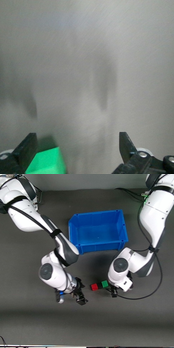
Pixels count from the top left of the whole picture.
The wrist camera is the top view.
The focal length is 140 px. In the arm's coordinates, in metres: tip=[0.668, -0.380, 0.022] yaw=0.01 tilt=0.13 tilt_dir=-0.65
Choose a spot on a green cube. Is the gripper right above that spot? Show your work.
Green cube: pixel (46, 162)
Where the gripper would land: (77, 131)
Offset right in the picture ~ -0.037 m
Offset up in the picture ~ -0.023 m
Picture right, in the arm's axes = (cos(yaw), sin(yaw)) = (cos(0.01), sin(0.01)) = (1.000, 0.010)
Picture up, in the arm's axes = (-sin(yaw), cos(yaw)) = (-0.010, 1.000)
Move = offset right * picture right + offset up * picture up = -0.037 * (1.000, 0.010) + (-0.023) * (-0.010, 1.000) = (-0.037, -0.023) m
Target = tip + move = (0.668, -0.380) + (-0.037, -0.023) = (0.631, -0.403) m
Length of the move = sqrt((-0.037)**2 + (-0.023)**2) = 0.044 m
Lined up (within 0.02 m)? 0.044 >= 0.02, so no
